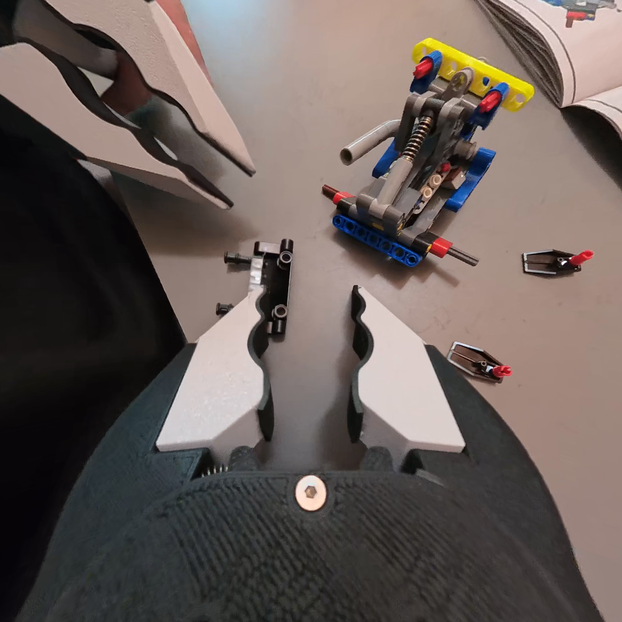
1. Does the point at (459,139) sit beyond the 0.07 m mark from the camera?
yes
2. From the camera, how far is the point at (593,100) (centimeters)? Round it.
16 cm from the camera.
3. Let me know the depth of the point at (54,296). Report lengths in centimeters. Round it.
It's 15 cm away.
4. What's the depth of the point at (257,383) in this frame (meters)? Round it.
That's 0.08 m.
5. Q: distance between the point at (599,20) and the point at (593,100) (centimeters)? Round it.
~6 cm
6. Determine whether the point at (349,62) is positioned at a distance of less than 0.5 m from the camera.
yes
